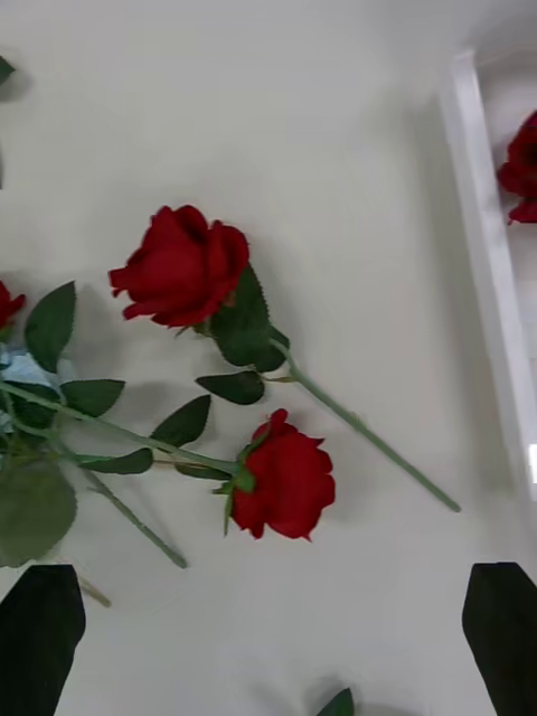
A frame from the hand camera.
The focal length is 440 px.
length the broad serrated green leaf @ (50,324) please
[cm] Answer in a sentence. It's about 6.1 centimeters long.
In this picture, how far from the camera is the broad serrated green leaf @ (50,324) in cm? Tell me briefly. Approximately 31.8 centimeters.
